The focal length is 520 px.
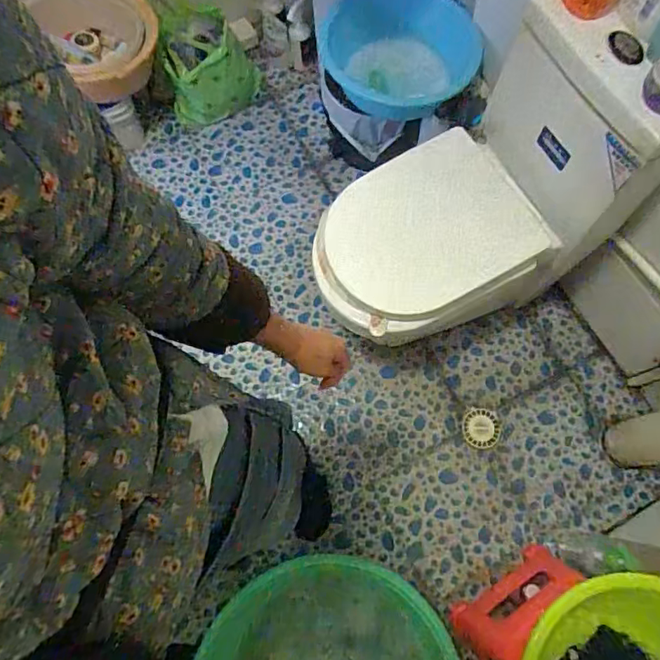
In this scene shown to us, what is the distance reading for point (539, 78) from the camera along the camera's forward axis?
94.2 cm

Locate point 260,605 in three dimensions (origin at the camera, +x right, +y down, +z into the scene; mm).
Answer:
(-158, 635, 1264)

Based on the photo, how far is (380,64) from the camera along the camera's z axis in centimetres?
143.0

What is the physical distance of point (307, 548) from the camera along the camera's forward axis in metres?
1.307

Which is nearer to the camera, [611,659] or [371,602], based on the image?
[611,659]

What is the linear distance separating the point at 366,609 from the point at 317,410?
481mm

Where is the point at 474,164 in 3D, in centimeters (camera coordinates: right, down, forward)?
(31.2, -35.7, 107.8)

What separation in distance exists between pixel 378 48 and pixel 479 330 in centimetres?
85.7

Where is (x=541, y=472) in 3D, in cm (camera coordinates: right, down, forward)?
(56.2, 37.3, 137.4)

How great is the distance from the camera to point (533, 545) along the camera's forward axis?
1.280m

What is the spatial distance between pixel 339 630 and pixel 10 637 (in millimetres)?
1132

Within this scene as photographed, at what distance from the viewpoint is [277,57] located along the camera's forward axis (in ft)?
5.774

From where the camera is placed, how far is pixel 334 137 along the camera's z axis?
170.6 centimetres

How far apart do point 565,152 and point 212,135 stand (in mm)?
1189

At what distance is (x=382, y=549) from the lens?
4.279 ft

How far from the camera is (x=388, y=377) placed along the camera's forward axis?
1.451m

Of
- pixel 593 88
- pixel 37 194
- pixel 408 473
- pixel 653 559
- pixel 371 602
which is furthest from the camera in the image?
pixel 408 473

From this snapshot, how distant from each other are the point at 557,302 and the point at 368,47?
928mm

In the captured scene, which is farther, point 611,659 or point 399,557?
point 399,557

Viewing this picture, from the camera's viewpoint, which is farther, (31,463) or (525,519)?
(525,519)

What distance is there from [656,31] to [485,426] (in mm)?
981

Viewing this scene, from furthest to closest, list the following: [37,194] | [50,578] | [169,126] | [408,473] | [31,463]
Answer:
[169,126], [408,473], [50,578], [31,463], [37,194]

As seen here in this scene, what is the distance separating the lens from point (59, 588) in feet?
0.923
